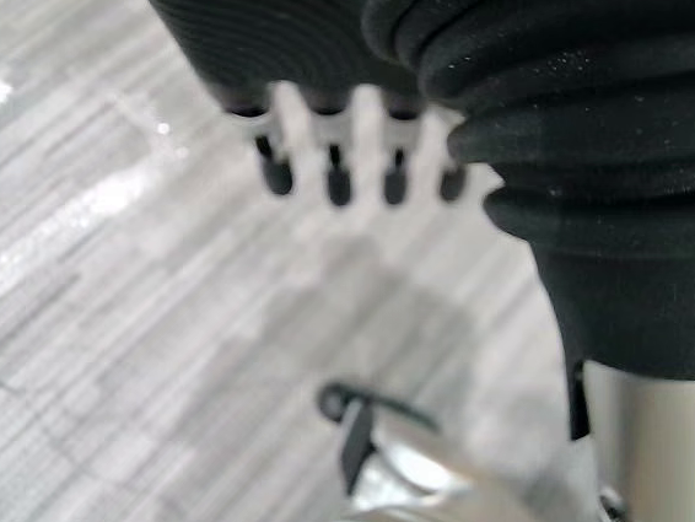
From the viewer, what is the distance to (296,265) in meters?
0.578

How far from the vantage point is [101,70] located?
0.630 metres

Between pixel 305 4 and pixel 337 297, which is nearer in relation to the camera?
pixel 305 4

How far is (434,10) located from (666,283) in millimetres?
56

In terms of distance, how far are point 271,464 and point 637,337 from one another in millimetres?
556

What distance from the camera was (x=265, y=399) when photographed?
1.763ft

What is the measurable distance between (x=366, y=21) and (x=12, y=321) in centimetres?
69.1

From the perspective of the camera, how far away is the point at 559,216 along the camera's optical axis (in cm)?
6.1

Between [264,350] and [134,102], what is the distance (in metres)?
0.457

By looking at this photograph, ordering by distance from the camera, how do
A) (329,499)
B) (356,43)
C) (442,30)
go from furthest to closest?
(329,499) > (356,43) > (442,30)

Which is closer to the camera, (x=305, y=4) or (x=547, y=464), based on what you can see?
(x=305, y=4)

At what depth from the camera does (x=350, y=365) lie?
0.554m

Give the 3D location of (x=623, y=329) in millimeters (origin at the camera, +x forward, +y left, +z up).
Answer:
(66, -50, -12)

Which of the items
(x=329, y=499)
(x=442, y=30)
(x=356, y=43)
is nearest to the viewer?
(x=442, y=30)

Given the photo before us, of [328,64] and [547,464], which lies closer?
[328,64]

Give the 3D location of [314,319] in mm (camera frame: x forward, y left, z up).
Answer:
(564, 50, -90)

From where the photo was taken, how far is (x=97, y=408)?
1.717ft

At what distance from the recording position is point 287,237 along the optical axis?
58.6 centimetres

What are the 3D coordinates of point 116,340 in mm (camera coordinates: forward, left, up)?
(544, 340, -118)

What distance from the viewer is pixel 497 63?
0.191ft

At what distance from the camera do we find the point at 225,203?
1.942 feet

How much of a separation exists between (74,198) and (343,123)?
2.006ft

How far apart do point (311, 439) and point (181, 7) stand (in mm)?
547
